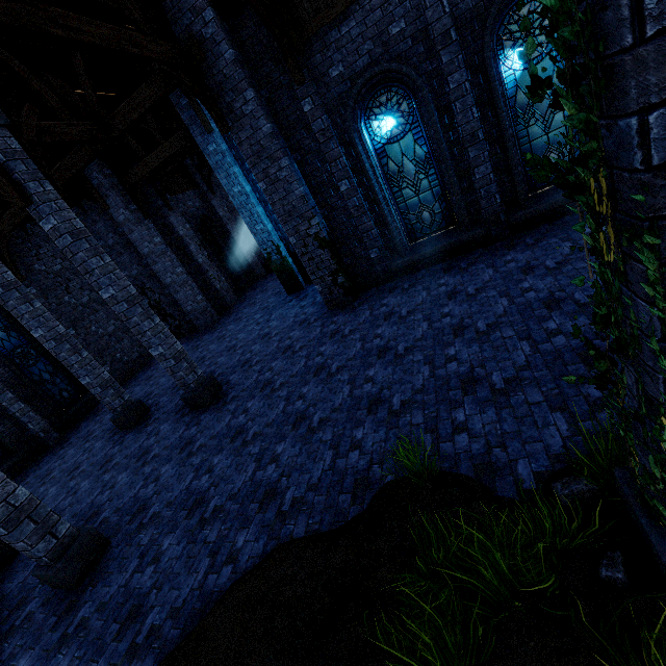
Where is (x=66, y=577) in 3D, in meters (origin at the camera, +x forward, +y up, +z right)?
(5.03, -3.68, -4.03)

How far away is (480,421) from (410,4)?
8006mm

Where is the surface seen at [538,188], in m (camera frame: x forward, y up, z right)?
(8.09, 3.50, 4.99)

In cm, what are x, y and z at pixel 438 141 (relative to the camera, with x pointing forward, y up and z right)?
(748, 431, 237)

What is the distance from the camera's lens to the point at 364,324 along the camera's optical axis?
8180 mm

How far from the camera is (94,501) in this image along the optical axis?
718 centimetres

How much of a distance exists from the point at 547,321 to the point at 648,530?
11.5 feet

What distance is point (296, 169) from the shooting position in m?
8.52

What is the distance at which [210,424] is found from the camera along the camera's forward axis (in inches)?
300

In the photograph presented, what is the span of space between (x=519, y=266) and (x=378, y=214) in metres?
3.73

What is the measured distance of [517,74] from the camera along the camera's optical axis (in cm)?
709

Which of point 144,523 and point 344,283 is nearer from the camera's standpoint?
point 144,523

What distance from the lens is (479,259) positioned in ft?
26.8

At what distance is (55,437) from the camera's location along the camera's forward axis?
1191 centimetres

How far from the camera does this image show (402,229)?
9180 mm

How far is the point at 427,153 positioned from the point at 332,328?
494 cm

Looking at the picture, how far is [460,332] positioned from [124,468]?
8051 mm

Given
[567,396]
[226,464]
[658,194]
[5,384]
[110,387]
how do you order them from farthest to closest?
[5,384] > [110,387] > [226,464] > [567,396] > [658,194]

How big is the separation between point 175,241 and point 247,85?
391 inches

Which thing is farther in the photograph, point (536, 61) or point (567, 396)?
point (536, 61)

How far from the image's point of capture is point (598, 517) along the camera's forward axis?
108 inches

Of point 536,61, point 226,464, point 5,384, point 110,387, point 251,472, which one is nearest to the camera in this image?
point 251,472

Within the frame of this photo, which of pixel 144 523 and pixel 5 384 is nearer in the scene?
pixel 144 523
